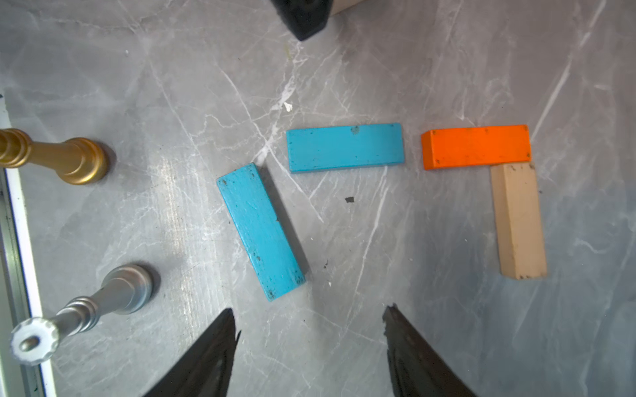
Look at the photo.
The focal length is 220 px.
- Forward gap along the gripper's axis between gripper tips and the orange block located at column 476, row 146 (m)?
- About 0.116 m, forward only.
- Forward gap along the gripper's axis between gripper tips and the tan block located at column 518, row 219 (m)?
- About 0.092 m, forward only.
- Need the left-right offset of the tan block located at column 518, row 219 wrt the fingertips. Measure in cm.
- 16.7 cm to the right to line up with the tan block located at column 518, row 219.
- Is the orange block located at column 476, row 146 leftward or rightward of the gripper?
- Right.
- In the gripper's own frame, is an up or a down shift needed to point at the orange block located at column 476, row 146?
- For pointing at the orange block located at column 476, row 146, the required vertical shift in the gripper's own frame is up.
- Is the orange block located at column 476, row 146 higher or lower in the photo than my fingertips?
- In the photo, the orange block located at column 476, row 146 appears higher than the fingertips.
